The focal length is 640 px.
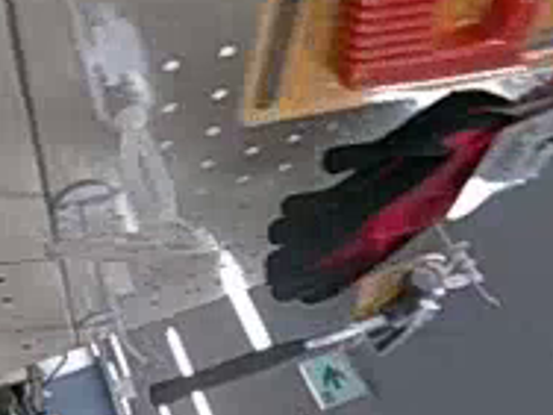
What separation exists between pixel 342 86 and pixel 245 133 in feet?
0.53

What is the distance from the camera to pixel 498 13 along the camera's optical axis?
0.24 meters

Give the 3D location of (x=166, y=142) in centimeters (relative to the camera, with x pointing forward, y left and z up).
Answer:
(35.1, 6.1, 3.6)

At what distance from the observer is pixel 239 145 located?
38.9 cm

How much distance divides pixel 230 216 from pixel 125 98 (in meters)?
0.17

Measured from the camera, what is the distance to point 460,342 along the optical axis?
7.142 ft

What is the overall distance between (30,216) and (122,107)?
88mm

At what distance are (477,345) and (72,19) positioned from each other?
204.9 cm

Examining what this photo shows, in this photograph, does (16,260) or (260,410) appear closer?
(16,260)

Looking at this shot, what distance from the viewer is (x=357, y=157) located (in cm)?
34.9

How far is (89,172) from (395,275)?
273 millimetres

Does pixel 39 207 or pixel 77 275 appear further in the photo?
pixel 77 275

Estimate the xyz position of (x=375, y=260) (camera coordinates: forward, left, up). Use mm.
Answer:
(412, -58, -33)

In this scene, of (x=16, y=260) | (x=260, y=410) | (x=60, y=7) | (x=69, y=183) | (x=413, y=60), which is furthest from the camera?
(x=260, y=410)

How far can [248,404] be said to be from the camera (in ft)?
11.06

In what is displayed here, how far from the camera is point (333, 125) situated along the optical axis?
422 mm

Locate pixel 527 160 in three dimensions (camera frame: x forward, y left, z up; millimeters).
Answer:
(441, -152, 28)

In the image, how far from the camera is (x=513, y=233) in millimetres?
1989

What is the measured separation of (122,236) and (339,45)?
239mm

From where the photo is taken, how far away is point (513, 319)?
6.547ft

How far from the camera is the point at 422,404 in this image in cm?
233.1

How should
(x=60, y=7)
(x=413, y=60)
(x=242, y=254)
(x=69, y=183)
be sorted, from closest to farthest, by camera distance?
(x=413, y=60) < (x=60, y=7) < (x=69, y=183) < (x=242, y=254)
